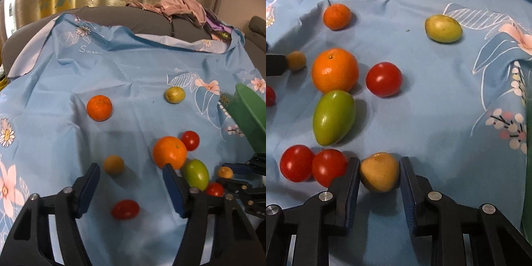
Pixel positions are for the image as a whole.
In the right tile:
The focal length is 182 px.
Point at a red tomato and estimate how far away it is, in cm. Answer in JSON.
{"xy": [384, 79], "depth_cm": 15.1}
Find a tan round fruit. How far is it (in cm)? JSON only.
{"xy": [379, 172], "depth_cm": 10.7}
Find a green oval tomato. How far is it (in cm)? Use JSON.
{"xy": [334, 117], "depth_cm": 13.1}
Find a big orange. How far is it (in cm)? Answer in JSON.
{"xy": [335, 70], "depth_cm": 15.0}
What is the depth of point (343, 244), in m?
0.097
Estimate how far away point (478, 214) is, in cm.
6.3
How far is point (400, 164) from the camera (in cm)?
11.1
